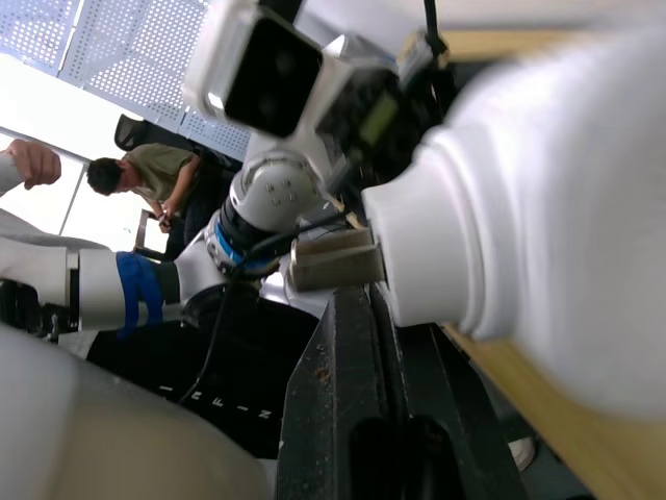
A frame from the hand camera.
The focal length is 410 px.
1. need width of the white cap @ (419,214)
1.5 centimetres
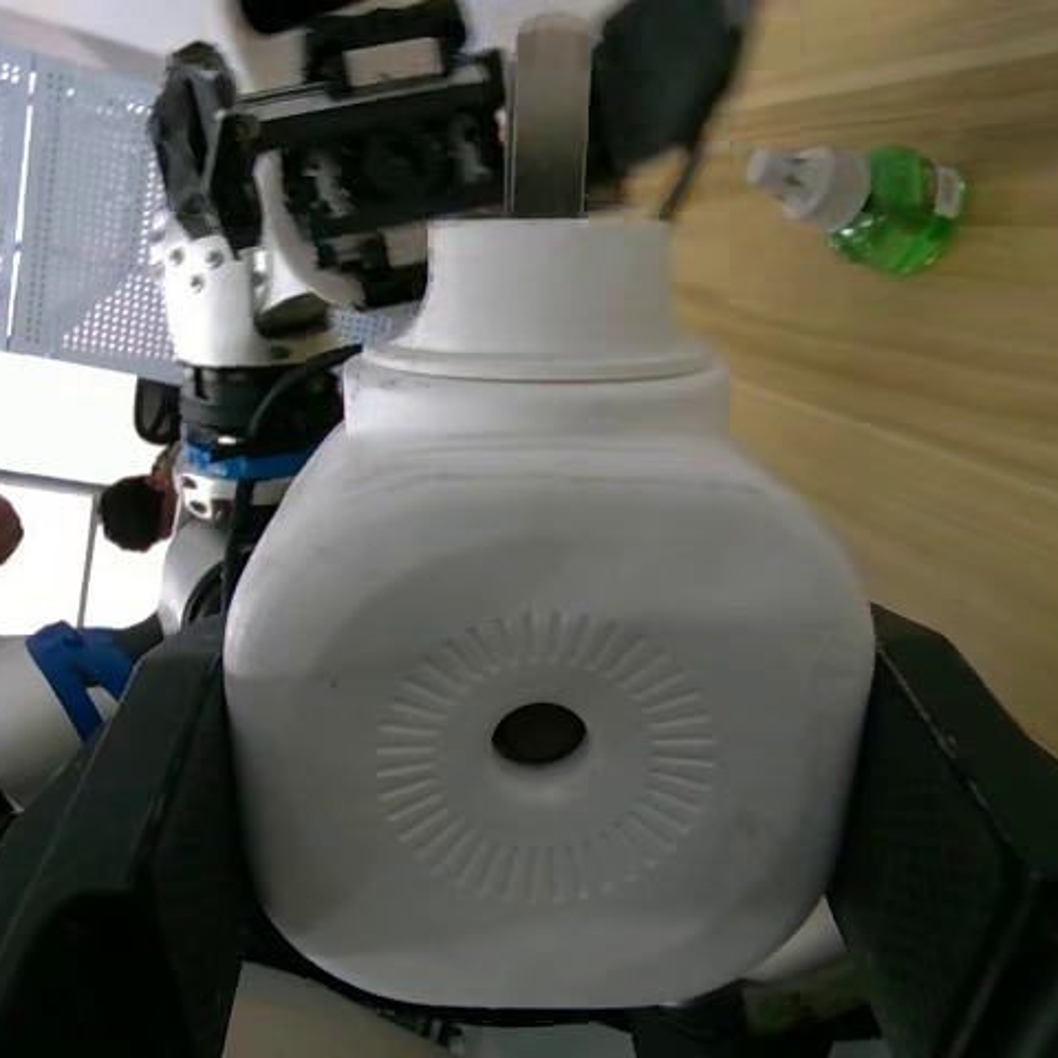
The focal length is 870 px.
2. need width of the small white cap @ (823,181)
2.6 centimetres
